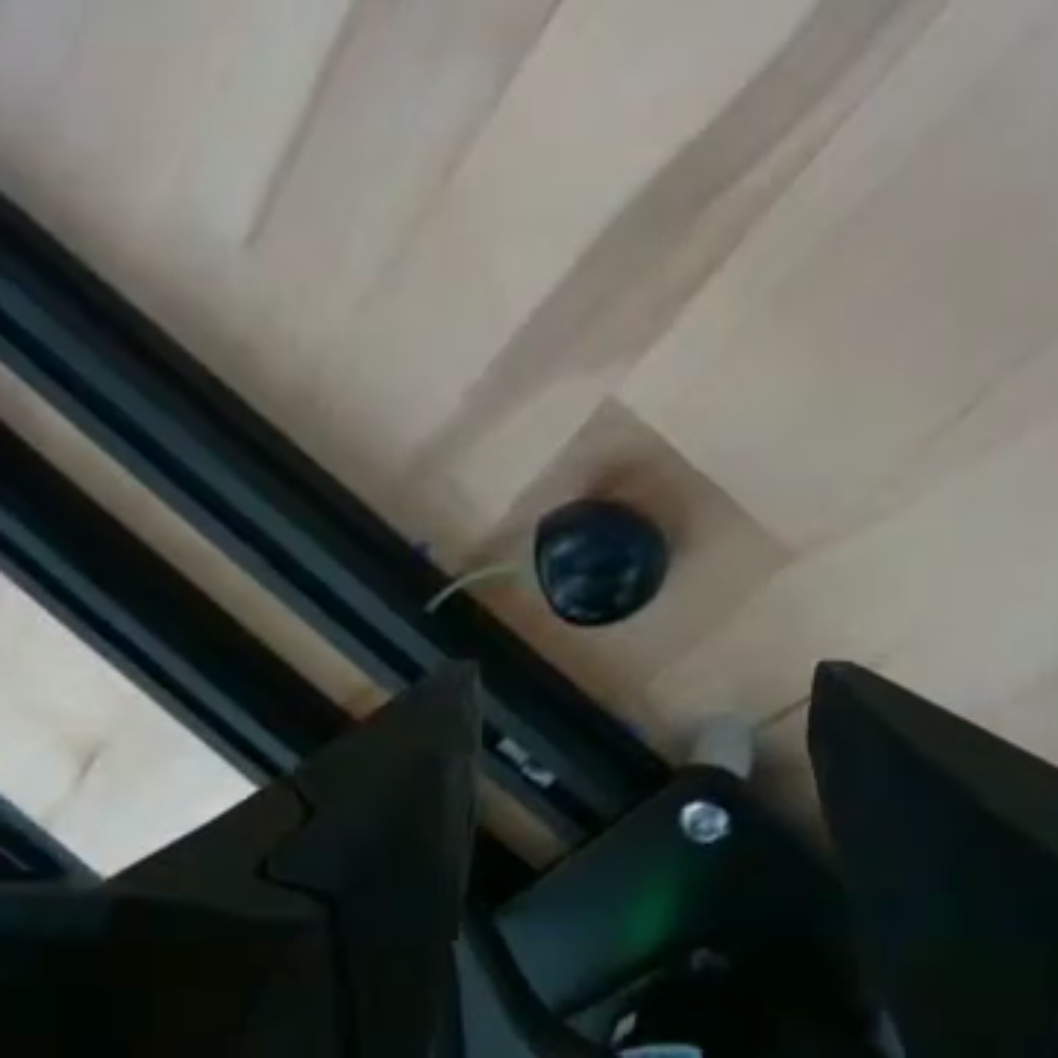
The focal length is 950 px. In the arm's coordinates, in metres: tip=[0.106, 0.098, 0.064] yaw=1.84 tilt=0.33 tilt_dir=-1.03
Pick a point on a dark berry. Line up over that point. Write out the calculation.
Dark berry: at (598, 559)
Spot straight below the gripper: (709, 512)
Offset right in the picture ≈ -0.016 m
Offset up in the picture ≈ -0.006 m
Picture right, in the arm's axes = (cos(yaw), sin(yaw)) = (cos(1.84), sin(1.84)) = (-0.266, 0.964)
Picture up, in the arm's axes = (-sin(yaw), cos(yaw)) = (-0.964, -0.266)
Move = offset right · picture right + offset up · picture up = -0.016 · (-0.266, 0.964) + (-0.006) · (-0.964, -0.266) = (0.010, -0.014) m
New position = tip + move = (0.106, 0.098) + (0.010, -0.014) = (0.116, 0.084) m
Length of the move = √(0.010² + (-0.014)²) = 0.017 m
Lined up before the move (within 0.02 m)? 0.017 < 0.02, so yes
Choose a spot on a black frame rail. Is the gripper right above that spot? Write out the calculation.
Black frame rail: at (30, 504)
Spot straight below the gripper: (709, 512)
Offset right in the picture ≈ -0.132 m
Offset up in the picture ≈ -0.010 m
Picture right, in the arm's axes = (cos(yaw), sin(yaw)) = (cos(1.84), sin(1.84)) = (-0.266, 0.964)
Picture up, in the arm's axes = (-sin(yaw), cos(yaw)) = (-0.964, -0.266)
Move = offset right · picture right + offset up · picture up = -0.132 · (-0.266, 0.964) + (-0.010) · (-0.964, -0.266) = (0.045, -0.125) m
New position = tip + move = (0.106, 0.098) + (0.045, -0.125) = (0.151, -0.027) m
Length of the move = √(0.045² + (-0.125)²) = 0.133 m
Lined up (within 0.02 m)? 0.133 ≥ 0.02, so no
